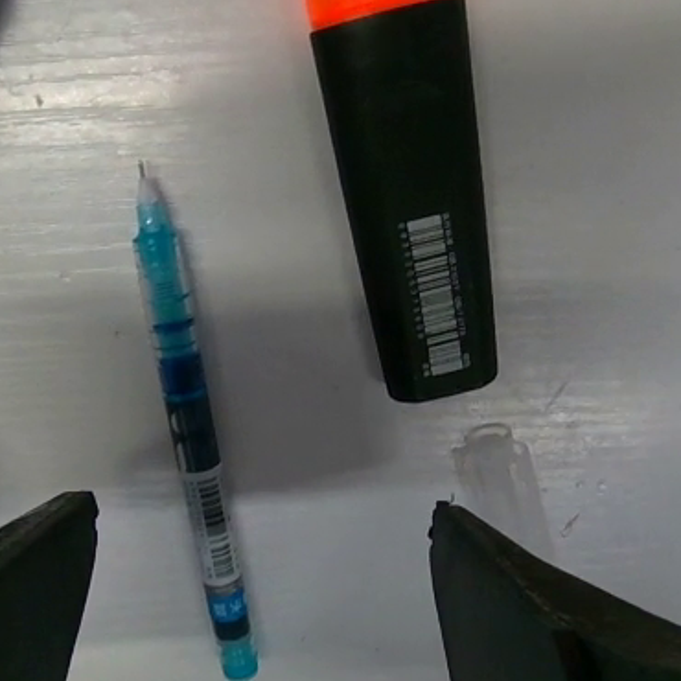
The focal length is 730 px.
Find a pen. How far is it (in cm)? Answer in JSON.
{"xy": [159, 251], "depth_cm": 14.2}
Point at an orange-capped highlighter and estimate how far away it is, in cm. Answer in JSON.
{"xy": [391, 45], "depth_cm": 12.2}
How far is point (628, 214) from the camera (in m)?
0.150
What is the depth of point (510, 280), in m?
0.154
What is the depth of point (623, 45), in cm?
13.8
